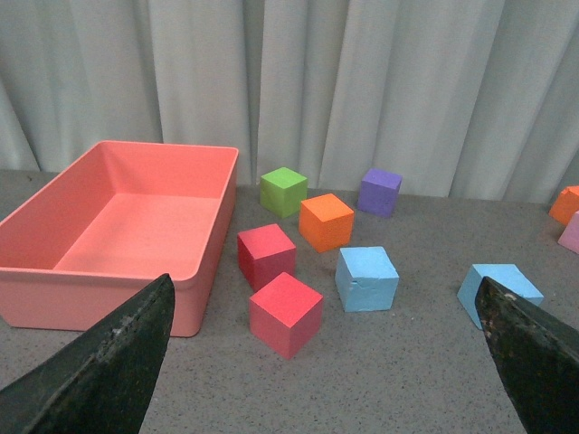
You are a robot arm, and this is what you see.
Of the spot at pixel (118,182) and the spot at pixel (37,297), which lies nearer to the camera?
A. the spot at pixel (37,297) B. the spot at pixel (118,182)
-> A. the spot at pixel (37,297)
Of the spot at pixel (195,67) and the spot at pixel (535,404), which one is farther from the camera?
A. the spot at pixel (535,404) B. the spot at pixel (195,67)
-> B. the spot at pixel (195,67)
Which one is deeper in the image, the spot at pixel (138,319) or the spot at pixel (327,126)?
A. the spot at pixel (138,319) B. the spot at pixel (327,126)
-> B. the spot at pixel (327,126)
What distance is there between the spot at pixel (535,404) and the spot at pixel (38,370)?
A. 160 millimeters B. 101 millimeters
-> B. 101 millimeters
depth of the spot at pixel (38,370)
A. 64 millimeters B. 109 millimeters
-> A. 64 millimeters
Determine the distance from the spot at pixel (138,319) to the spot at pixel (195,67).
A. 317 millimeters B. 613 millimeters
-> B. 613 millimeters
